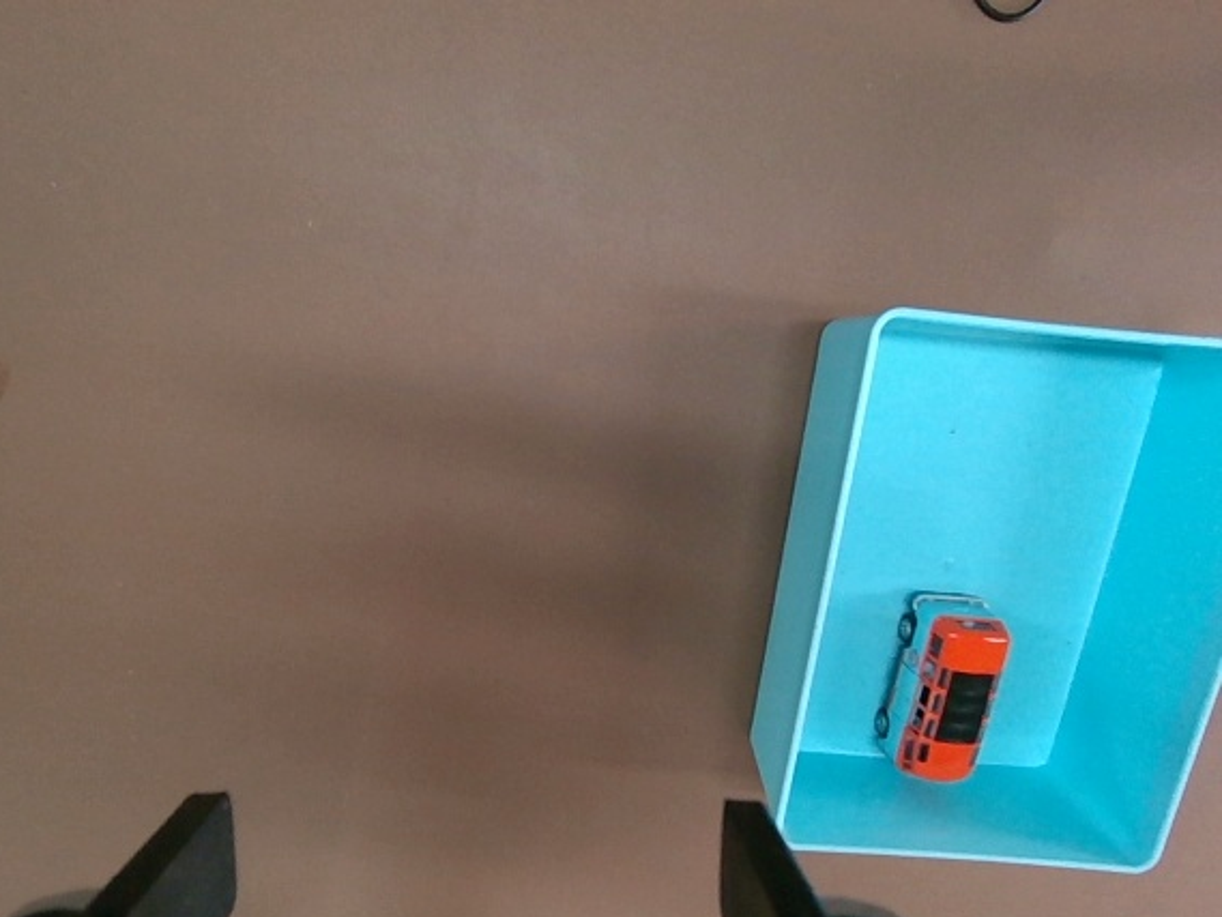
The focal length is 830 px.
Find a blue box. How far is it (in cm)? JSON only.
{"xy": [1029, 467], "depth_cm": 54.1}
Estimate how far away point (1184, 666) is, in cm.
48.9
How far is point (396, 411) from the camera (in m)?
0.53
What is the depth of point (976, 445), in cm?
53.6
